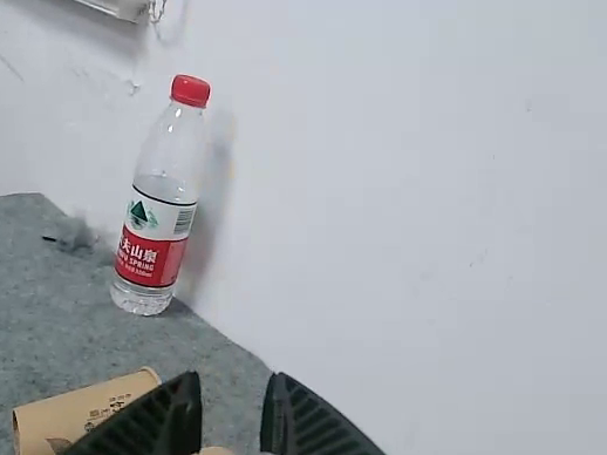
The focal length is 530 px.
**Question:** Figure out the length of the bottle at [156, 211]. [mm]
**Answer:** 237

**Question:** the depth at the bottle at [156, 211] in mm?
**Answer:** 505

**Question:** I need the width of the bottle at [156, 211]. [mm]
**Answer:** 64

